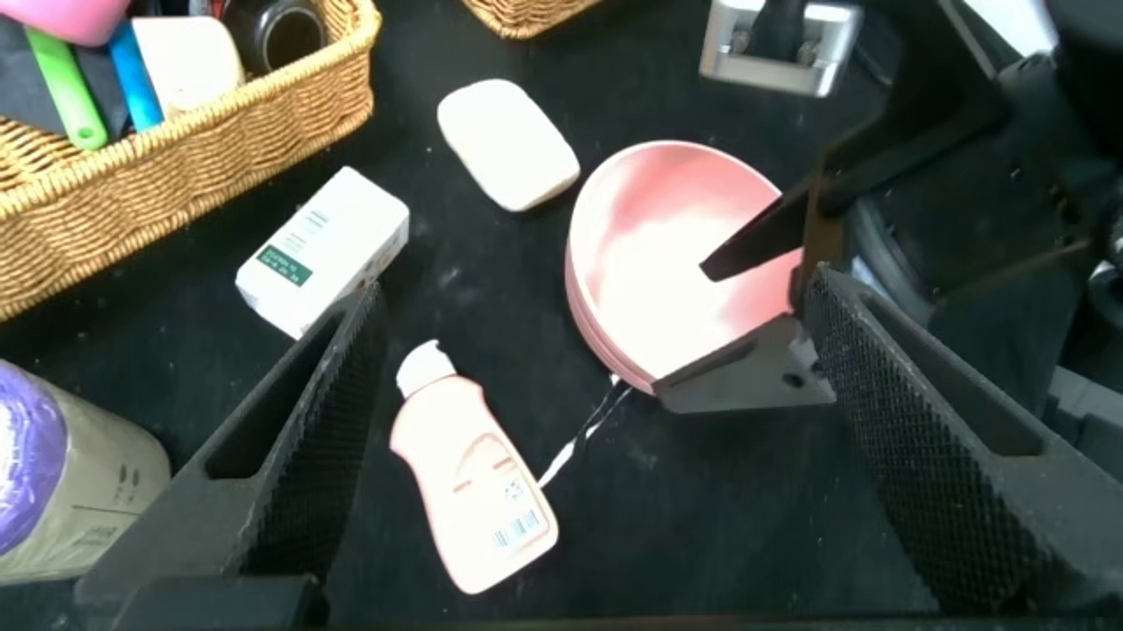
Q: Could you estimate the x, y, z coordinates of the bottle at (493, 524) relative to the camera? I'd like them in centimeters, and the axes are x right, y down, z forward.
A: (-2.5, 9.4, 25.2)
Q: Compute the position of the white lid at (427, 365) relative to the camera in centimeters. Axis convention: x right, y down, z forward.
A: (-6.0, 2.6, 27.9)
